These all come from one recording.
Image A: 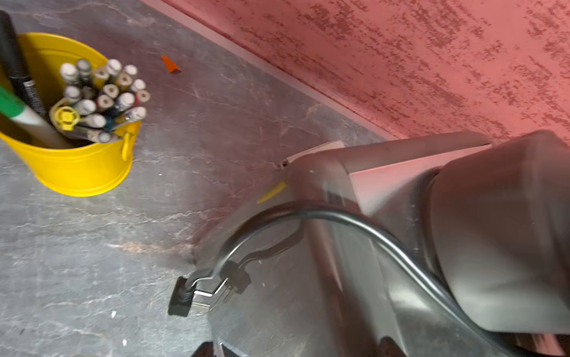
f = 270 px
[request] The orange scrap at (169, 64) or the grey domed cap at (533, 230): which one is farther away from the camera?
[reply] the orange scrap
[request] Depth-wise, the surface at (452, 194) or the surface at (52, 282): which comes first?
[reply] the surface at (452, 194)
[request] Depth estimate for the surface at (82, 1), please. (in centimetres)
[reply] 36.7 cm
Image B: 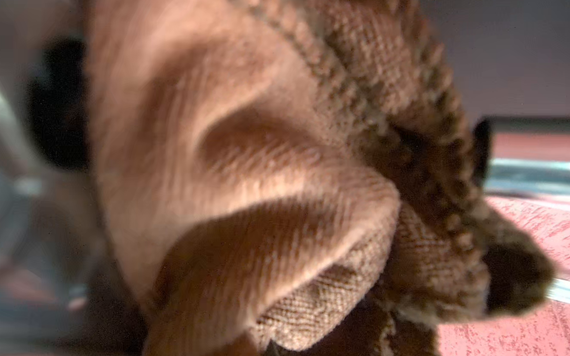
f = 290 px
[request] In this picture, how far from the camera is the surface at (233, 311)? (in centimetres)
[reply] 6.1 cm
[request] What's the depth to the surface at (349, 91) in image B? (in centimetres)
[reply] 6.6 cm
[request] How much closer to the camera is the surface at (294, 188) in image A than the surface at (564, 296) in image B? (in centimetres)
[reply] 71.1 cm
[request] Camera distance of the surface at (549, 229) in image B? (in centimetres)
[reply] 69.2 cm
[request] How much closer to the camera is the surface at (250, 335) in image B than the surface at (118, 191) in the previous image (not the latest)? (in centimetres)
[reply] 24.9 cm
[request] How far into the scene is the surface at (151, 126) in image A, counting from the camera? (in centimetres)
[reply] 35.5 cm
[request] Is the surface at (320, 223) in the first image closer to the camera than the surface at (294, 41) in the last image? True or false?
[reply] false
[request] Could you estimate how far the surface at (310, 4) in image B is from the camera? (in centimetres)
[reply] 5.7 cm
